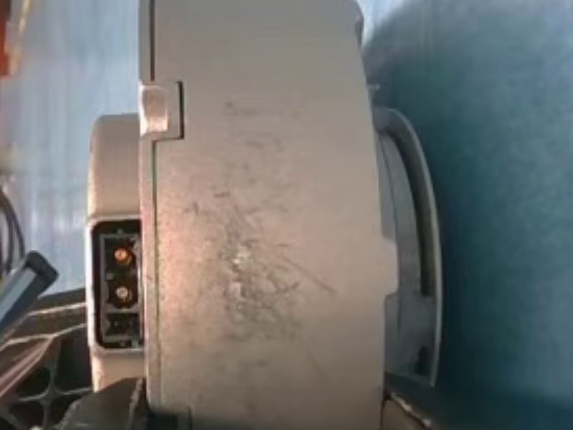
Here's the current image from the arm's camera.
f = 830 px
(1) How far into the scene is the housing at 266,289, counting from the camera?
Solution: approx. 88 mm
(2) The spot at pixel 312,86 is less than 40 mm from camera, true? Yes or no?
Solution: no
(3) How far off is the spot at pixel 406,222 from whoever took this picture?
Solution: approx. 115 mm
